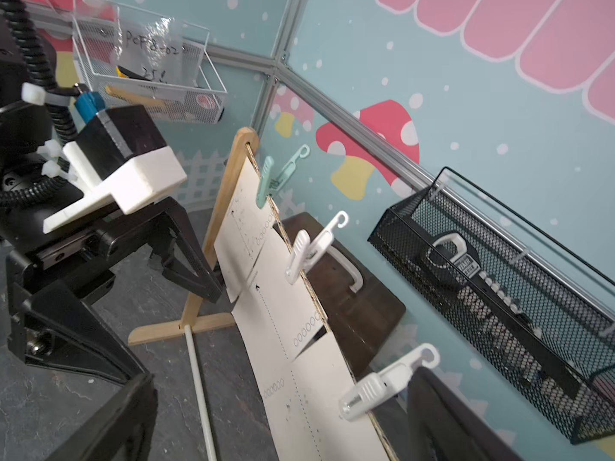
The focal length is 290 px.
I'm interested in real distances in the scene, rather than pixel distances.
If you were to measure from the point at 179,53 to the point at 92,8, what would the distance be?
0.486 feet

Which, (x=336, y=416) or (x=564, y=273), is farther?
(x=564, y=273)

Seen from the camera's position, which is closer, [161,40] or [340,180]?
[161,40]

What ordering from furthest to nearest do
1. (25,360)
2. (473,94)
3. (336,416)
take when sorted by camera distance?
(473,94) → (336,416) → (25,360)

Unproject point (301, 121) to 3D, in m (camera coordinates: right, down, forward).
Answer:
(-0.023, -0.286, 0.815)

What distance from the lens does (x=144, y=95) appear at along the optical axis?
483mm

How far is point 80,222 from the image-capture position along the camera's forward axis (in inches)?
6.61

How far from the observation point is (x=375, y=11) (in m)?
0.635

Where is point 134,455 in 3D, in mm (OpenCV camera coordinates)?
(-52, 63, 81)

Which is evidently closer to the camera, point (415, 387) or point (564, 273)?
point (415, 387)

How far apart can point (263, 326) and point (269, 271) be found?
0.056 m

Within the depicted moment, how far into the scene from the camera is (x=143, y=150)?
138 millimetres

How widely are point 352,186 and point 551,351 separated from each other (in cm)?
46.6

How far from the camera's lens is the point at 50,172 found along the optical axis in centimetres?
16.9

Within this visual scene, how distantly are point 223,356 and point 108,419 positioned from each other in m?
0.589

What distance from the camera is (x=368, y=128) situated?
676 mm

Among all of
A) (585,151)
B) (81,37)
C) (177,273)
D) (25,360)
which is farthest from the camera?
(585,151)

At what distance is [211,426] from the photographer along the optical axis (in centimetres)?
51.0

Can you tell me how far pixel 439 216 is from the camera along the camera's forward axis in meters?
0.594

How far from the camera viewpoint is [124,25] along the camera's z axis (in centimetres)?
47.8

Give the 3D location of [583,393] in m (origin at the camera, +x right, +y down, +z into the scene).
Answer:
(0.372, 0.208, 0.436)

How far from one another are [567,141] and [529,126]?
5.5 cm

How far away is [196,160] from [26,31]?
767 mm
